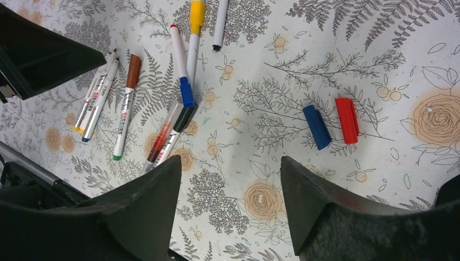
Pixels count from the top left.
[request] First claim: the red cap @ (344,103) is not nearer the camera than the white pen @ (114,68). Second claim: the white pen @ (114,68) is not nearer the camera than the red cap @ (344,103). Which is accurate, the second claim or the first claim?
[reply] The second claim
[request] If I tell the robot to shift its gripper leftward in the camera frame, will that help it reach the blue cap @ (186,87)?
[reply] Yes
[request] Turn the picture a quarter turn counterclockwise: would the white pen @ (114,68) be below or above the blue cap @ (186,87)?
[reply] Below
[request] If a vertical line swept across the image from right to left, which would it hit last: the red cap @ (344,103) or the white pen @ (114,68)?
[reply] The white pen
